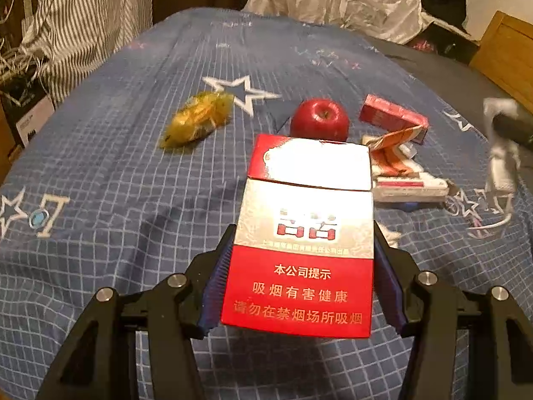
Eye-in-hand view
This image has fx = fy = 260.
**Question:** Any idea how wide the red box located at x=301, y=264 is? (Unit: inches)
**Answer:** About 2.1 inches.

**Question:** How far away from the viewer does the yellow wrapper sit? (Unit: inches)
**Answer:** About 11.9 inches.

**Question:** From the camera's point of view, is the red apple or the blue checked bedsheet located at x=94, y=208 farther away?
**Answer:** The red apple.

